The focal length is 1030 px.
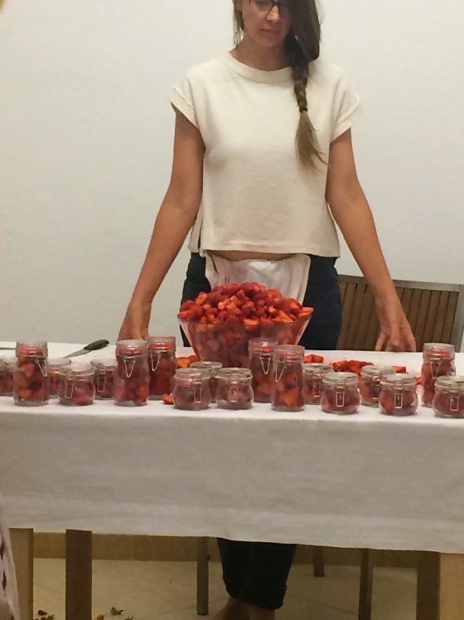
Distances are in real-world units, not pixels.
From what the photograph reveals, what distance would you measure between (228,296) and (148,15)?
101cm

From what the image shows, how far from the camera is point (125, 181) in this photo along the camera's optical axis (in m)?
2.36

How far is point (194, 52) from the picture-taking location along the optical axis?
2316mm

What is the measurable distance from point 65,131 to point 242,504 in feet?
3.91

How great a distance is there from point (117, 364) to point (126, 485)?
163 millimetres

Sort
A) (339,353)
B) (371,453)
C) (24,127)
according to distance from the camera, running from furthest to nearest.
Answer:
(24,127)
(339,353)
(371,453)

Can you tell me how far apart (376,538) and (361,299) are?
0.94m

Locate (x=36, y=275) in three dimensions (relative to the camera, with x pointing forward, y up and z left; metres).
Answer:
(2.26, 0.07, 0.43)

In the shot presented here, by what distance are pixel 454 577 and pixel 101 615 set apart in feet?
3.32

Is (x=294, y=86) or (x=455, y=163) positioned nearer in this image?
(x=294, y=86)

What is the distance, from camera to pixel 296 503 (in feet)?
4.55

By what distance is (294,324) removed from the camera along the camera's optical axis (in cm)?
153

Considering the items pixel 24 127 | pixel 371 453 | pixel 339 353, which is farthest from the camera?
pixel 24 127

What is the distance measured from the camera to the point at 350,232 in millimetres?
1894

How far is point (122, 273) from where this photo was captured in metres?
2.37

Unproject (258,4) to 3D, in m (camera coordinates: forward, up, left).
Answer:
(1.78, 0.53, -0.05)

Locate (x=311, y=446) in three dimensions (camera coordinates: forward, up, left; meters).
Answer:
(1.37, -0.18, -0.11)

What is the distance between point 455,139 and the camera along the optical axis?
2.37 m

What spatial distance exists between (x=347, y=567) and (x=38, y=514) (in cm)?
129

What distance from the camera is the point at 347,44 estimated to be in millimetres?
2338

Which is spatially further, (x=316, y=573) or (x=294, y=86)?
(x=316, y=573)

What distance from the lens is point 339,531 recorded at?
1387mm

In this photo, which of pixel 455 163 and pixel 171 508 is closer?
pixel 171 508
